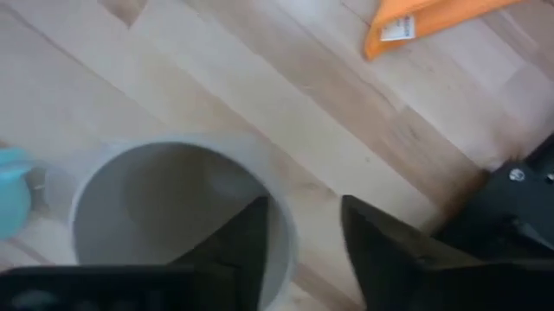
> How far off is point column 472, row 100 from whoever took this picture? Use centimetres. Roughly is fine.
Approximately 21 centimetres.
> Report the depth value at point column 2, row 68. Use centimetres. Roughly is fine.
About 21 centimetres from the camera.
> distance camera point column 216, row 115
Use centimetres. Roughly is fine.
Maybe 22 centimetres.
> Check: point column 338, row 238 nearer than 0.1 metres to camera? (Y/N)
N
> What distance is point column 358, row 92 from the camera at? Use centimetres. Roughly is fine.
The depth is 21 centimetres.
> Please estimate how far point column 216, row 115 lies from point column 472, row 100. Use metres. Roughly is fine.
It's about 0.19 metres.
